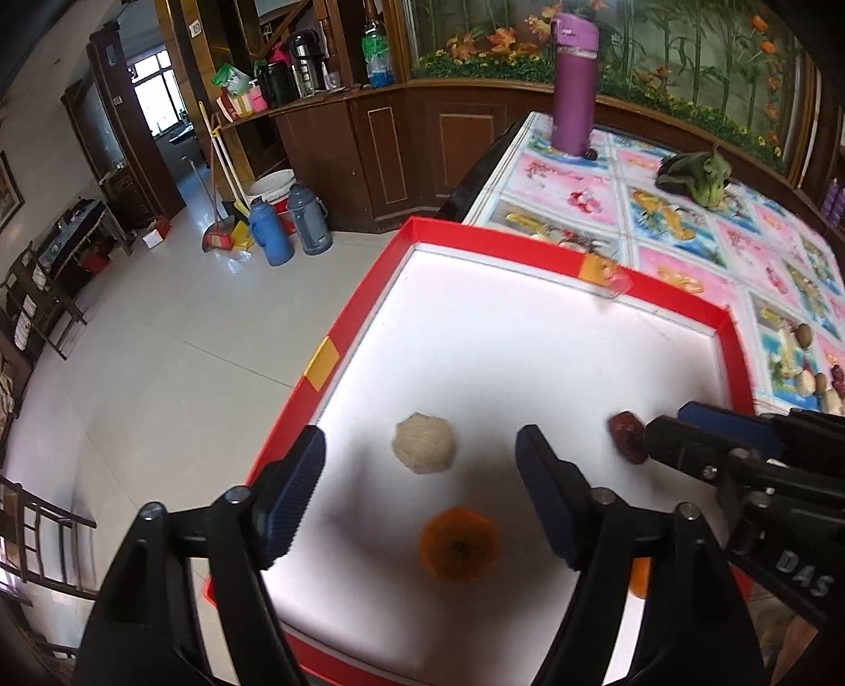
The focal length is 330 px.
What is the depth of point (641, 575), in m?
0.087
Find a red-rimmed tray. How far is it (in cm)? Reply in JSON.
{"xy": [365, 322], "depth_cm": 18.4}
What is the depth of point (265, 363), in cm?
112.3
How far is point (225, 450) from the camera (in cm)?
92.6
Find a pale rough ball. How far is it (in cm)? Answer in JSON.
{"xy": [424, 442], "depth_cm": 13.1}
